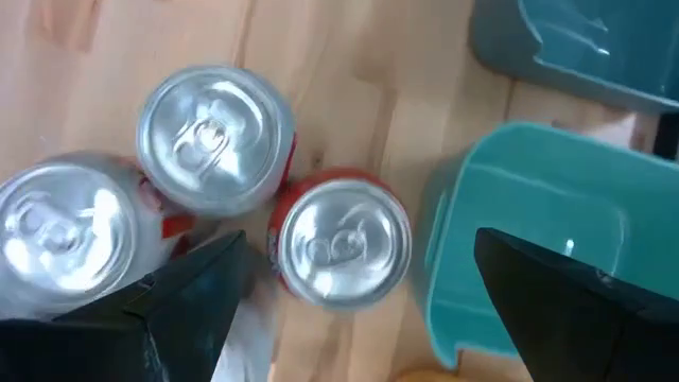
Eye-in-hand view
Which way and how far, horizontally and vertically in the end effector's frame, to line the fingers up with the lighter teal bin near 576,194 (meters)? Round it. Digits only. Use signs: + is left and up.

-0.18, -0.05

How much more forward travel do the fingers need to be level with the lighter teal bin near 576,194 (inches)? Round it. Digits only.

6

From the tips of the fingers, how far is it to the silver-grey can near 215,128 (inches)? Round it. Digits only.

3

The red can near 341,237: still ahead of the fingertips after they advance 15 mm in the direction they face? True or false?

True.

